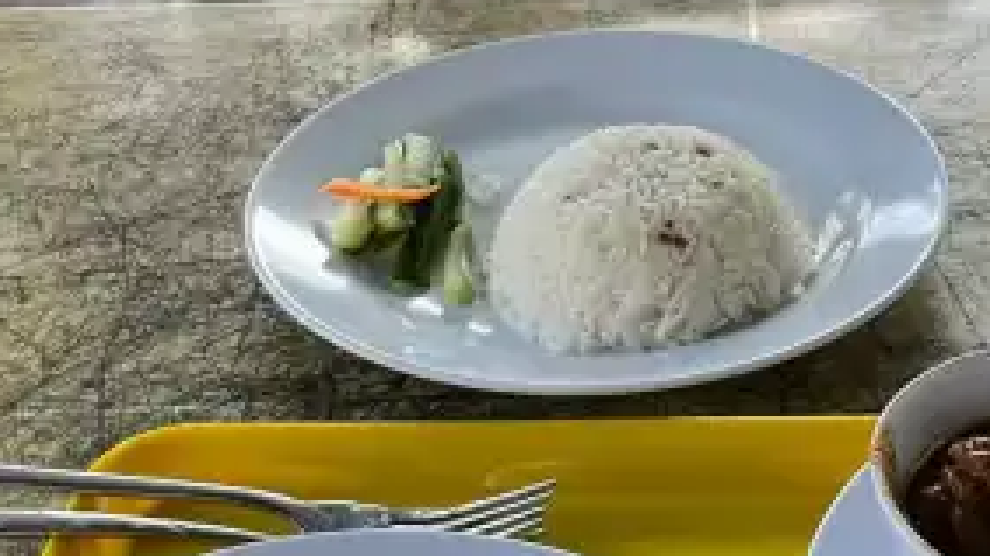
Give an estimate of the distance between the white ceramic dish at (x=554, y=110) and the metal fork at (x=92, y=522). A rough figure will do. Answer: 277 mm
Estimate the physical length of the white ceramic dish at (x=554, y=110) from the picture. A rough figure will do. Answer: 229 mm
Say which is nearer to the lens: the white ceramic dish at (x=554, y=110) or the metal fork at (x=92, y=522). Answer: The metal fork
